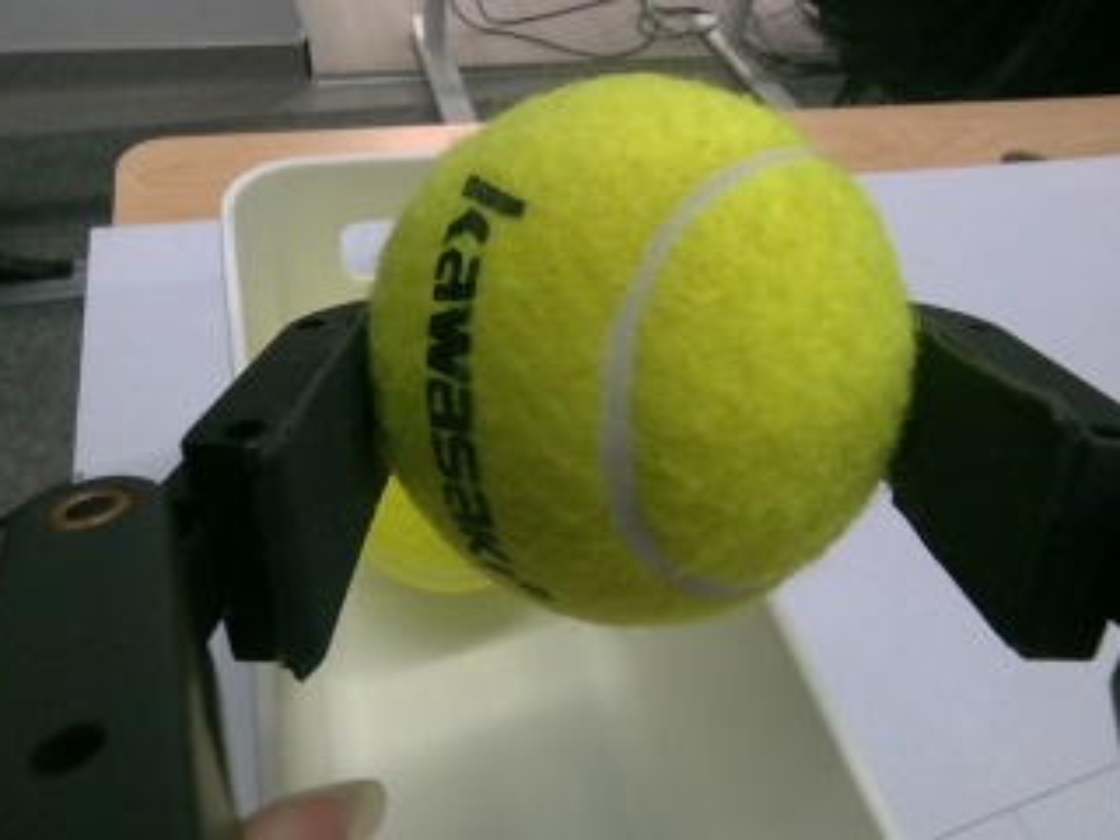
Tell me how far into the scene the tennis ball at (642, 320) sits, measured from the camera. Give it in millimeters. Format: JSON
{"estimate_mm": 64}
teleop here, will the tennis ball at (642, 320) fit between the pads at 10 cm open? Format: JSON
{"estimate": true}
